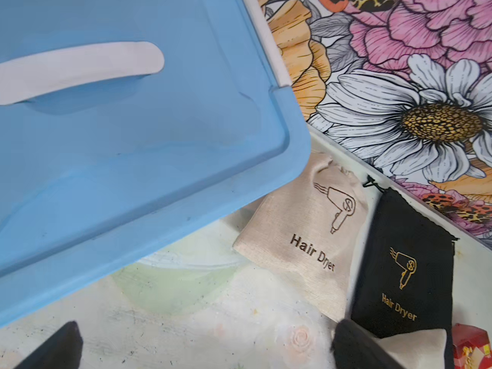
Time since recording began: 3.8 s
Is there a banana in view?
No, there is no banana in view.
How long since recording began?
It has been 3.8 s since recording began.
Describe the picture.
A blue plastic lid with a white handle sits beside beige and black hair dryer pouches on a pale surface, with a colourful floral print in the upper right corner.
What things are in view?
Blue lid with white handle, beige pouch, black pouch, floral print, red item, dark gripper tips
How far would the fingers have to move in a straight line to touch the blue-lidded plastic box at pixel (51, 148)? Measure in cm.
13.7 cm.
